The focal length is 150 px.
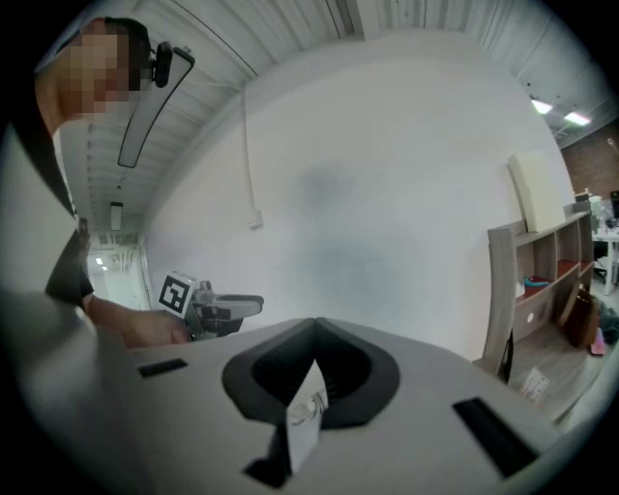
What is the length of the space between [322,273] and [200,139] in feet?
5.28

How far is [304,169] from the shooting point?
0.64m

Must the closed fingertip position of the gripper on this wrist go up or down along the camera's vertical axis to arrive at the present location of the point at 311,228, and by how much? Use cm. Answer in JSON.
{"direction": "up", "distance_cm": 12.9}

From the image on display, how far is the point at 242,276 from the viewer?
2.640ft

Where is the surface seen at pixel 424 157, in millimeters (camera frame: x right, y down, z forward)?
(448, -358, 449)

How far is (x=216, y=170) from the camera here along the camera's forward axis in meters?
0.88

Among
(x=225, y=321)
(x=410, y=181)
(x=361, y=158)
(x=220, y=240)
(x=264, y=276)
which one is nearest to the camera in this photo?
(x=225, y=321)

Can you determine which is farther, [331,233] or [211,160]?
[211,160]

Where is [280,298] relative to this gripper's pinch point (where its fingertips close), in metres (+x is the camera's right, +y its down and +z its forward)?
(-0.154, 0.214, 0.603)

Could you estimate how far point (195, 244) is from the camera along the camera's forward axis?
3.277ft

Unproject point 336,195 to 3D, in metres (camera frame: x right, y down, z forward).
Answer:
(0.098, -0.210, 0.589)

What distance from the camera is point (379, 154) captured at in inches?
20.19

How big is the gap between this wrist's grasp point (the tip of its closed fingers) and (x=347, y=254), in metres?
0.50

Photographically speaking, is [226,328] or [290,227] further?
[290,227]

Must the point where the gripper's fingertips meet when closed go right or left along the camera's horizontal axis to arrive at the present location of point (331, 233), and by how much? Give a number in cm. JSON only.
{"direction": "right", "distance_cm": 8.5}

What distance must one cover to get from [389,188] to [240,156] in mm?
874

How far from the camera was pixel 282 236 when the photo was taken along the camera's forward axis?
68.9cm

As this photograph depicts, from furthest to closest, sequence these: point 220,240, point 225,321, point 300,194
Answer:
point 220,240 → point 300,194 → point 225,321

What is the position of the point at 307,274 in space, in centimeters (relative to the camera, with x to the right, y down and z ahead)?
(-2.5, 12.8, 65.2)

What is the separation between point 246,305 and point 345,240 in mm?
450

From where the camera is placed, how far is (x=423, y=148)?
44.5 centimetres

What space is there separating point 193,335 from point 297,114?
0.99m

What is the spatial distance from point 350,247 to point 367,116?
61.0cm

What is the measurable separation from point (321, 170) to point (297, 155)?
0.16 m

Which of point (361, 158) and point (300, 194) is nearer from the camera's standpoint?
point (361, 158)

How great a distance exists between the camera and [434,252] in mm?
461

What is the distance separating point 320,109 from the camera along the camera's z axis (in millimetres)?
586
